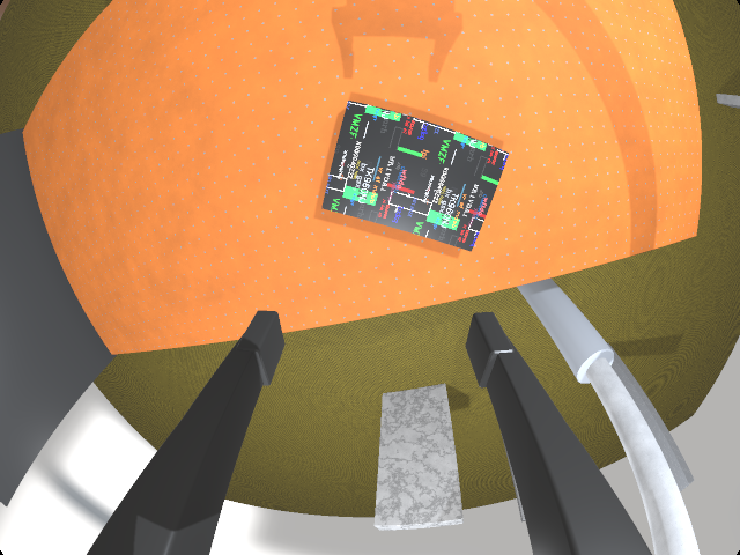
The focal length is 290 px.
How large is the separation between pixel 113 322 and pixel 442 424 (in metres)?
1.570

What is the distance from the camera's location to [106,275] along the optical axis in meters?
0.412

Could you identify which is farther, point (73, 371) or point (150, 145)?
point (73, 371)

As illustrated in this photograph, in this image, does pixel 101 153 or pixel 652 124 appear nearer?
pixel 652 124

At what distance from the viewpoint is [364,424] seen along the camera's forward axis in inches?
77.84

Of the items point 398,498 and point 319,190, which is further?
point 398,498

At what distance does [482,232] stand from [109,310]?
0.755 metres

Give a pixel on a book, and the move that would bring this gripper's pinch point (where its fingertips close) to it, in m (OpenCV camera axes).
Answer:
(412, 175), offset (0.042, -0.128, 0.180)

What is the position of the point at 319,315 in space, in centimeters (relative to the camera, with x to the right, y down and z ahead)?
(-7.2, 5.4, 40.4)

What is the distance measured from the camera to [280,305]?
1.320ft

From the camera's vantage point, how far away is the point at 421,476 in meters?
1.181

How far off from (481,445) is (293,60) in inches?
107.45

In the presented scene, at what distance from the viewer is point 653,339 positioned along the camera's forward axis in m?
1.470

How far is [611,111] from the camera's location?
0.233 meters

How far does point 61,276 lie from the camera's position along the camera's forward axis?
0.417 metres

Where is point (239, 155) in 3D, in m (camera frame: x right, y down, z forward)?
(-0.160, -0.150, 0.306)

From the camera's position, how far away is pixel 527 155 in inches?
11.07

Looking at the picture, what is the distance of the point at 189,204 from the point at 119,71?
276 mm
